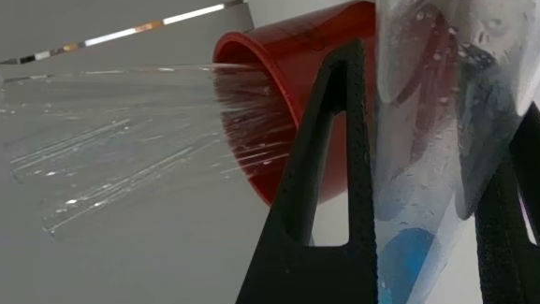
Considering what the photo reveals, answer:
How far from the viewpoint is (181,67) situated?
1.405 ft

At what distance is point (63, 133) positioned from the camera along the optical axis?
40.0cm

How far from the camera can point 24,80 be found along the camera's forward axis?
1.255ft

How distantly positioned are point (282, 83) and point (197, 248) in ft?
0.847

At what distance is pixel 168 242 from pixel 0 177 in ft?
0.380

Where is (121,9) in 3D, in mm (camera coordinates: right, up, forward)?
(-96, 94, 405)

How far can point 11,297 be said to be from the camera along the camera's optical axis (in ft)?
1.339

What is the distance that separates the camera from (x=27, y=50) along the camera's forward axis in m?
0.386

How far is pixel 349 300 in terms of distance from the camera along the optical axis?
77mm

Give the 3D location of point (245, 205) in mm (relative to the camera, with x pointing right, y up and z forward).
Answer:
(-16, -38, 465)

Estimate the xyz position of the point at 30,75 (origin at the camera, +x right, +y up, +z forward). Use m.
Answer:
(-0.143, 0.048, 0.390)

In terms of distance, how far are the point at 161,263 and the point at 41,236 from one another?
0.080m

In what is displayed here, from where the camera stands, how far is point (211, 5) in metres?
0.430

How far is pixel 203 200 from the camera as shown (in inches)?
17.77

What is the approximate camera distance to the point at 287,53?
227 millimetres
